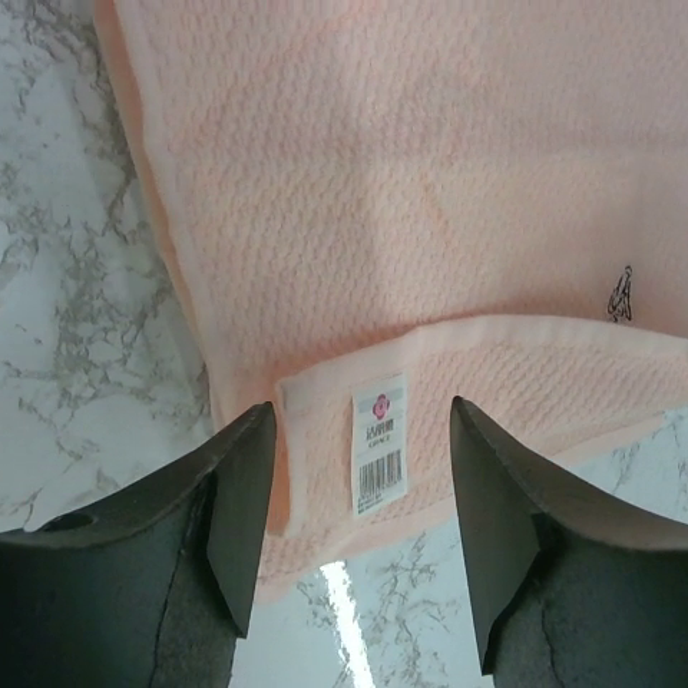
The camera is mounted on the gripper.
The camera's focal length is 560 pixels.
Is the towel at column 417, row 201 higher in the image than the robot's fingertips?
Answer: Yes.
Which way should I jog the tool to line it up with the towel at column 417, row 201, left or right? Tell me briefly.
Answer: Looks like right.
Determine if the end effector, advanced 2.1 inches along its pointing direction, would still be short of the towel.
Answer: Yes.
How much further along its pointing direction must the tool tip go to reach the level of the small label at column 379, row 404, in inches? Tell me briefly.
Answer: 1.3 inches ahead.
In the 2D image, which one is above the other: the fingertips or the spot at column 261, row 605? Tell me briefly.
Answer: In the 2D image, the fingertips are above the spot at column 261, row 605.
